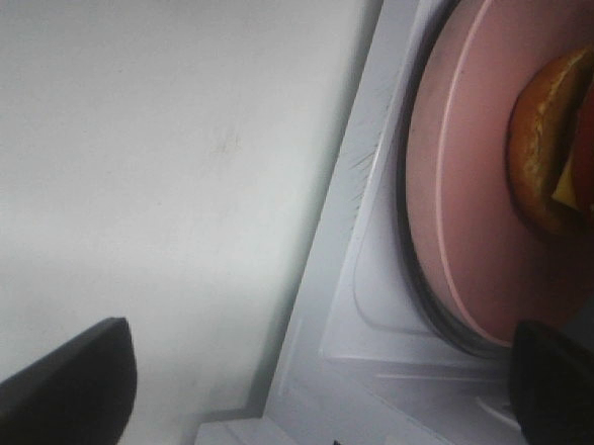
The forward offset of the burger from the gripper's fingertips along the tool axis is 5.6 inches.
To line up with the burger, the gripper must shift right.
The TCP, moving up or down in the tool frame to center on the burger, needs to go 0.6 inches up.
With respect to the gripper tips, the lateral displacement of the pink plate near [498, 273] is 4.1 inches right.
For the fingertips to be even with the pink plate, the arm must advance 6.4 inches.
